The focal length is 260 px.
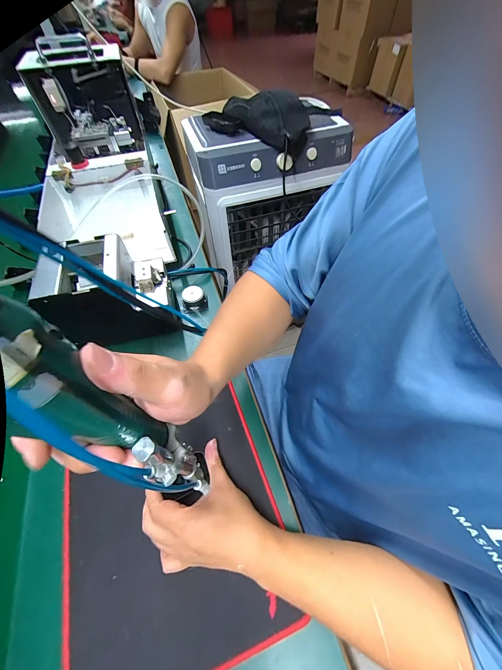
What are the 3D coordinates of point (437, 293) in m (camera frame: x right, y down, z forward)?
(0.133, -0.030, 0.184)

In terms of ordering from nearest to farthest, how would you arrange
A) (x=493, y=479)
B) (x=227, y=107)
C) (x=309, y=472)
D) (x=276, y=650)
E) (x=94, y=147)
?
(x=493, y=479) < (x=276, y=650) < (x=309, y=472) < (x=94, y=147) < (x=227, y=107)

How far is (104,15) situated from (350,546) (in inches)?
84.91

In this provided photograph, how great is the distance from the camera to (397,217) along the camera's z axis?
215mm

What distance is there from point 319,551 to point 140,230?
2.188 ft

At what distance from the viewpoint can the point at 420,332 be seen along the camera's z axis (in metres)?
0.194

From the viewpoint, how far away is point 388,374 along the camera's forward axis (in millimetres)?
214

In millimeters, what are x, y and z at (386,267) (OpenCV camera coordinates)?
(115, -57, 219)

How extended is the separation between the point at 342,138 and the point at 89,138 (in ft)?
1.883

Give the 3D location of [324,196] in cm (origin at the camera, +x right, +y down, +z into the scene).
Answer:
(8.6, -16.1, 30.0)

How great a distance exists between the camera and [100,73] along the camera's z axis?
51.3cm

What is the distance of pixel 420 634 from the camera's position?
9.21 inches

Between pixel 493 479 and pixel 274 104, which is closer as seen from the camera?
pixel 493 479

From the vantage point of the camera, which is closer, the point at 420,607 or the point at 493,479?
the point at 493,479

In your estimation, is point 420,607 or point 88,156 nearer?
point 420,607

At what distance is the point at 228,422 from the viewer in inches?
15.94

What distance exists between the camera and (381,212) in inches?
8.97

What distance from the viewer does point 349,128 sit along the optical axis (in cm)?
65.0

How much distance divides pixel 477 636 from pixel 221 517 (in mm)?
241

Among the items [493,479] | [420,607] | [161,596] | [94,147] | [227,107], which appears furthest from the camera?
[227,107]

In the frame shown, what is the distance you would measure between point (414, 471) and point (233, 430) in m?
0.251

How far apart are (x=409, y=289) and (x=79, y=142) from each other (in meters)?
0.658

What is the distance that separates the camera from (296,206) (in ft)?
2.415
